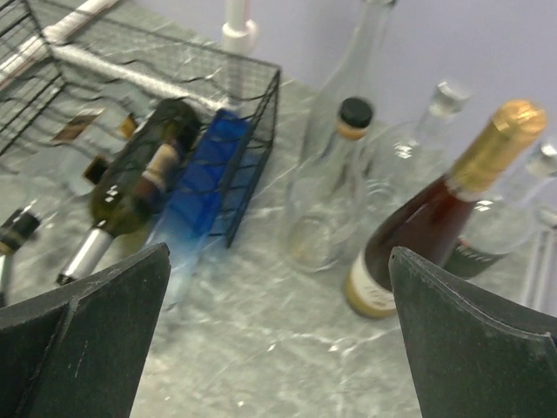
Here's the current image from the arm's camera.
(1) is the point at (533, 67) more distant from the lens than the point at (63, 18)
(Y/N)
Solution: N
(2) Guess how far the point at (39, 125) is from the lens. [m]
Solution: 0.588 m
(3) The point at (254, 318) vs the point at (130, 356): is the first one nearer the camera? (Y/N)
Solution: N
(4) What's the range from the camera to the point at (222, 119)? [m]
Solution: 0.529 m
